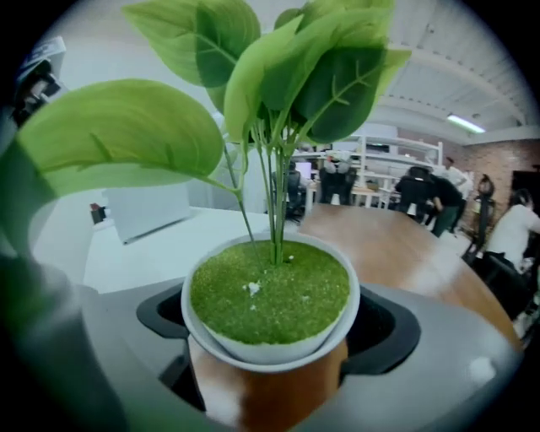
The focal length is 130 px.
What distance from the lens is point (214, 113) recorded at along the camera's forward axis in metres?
0.695

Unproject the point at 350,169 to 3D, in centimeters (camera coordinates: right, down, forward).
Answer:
(100.4, -58.9, 141.1)

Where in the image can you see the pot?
[271,303]

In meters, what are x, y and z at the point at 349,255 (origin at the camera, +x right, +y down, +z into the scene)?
(0.196, 0.099, 0.282)

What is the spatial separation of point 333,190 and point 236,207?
1.276 meters

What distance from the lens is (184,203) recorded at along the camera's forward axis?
48.0 centimetres

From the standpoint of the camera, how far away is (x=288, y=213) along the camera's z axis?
2.627 metres

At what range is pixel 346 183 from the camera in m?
1.496

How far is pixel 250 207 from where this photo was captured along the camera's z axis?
78.98 inches

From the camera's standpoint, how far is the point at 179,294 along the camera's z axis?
6.4cm

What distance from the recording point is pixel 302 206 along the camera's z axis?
2422 millimetres

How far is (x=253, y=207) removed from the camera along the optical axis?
211.5 centimetres
